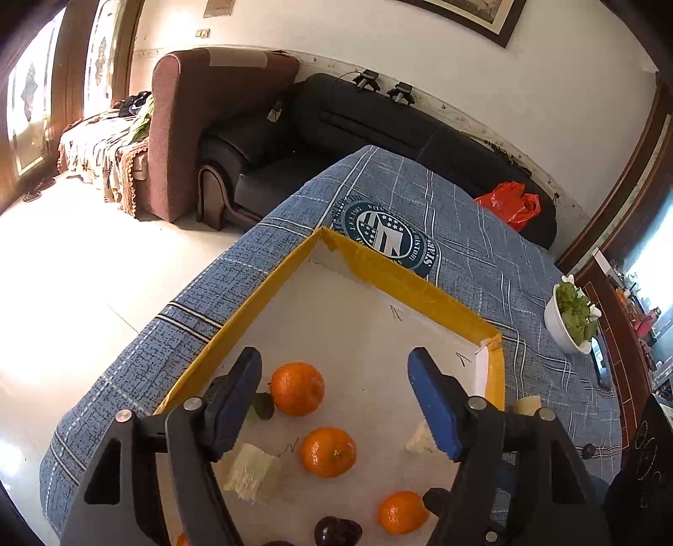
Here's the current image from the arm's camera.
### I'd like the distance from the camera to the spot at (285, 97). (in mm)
Around 1232 mm.

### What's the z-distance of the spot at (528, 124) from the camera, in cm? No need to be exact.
I'd estimate 106 cm.

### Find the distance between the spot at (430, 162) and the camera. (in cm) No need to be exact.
The camera is 123 cm from the spot at (430, 162).

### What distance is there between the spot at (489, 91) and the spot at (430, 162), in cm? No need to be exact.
69 cm or so.

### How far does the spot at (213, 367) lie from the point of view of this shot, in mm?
Close to 149 mm.

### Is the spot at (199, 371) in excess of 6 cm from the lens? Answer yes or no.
yes

